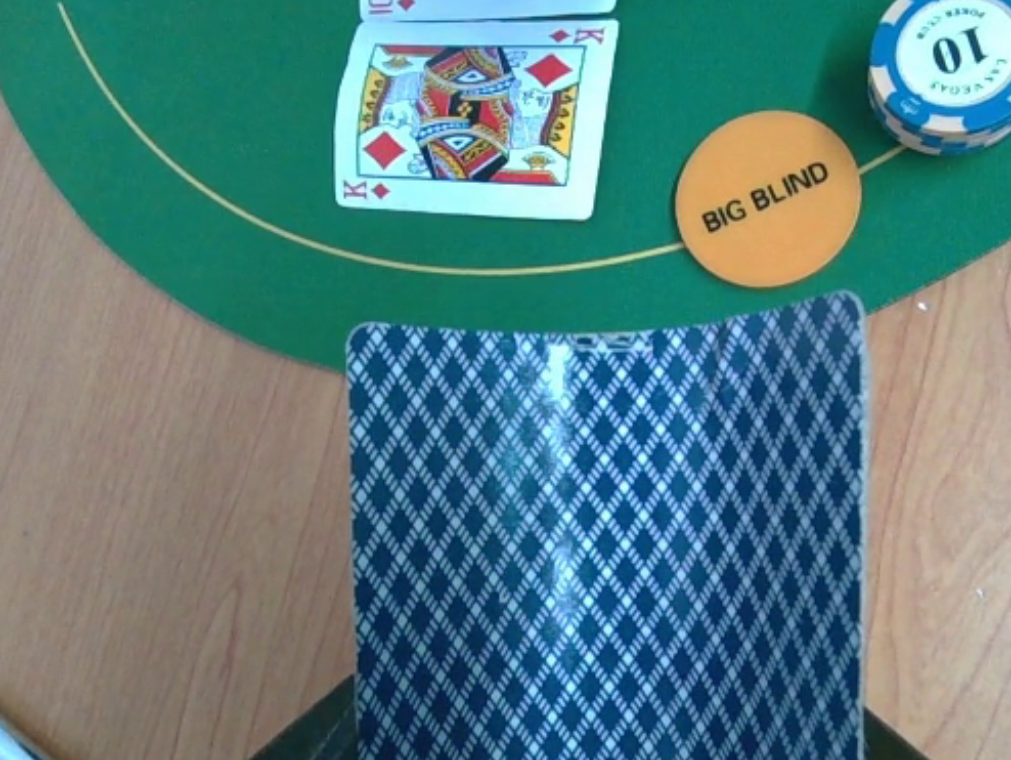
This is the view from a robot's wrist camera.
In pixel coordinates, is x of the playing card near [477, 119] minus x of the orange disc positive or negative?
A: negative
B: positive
A: negative
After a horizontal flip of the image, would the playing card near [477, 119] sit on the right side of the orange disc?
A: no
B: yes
B: yes
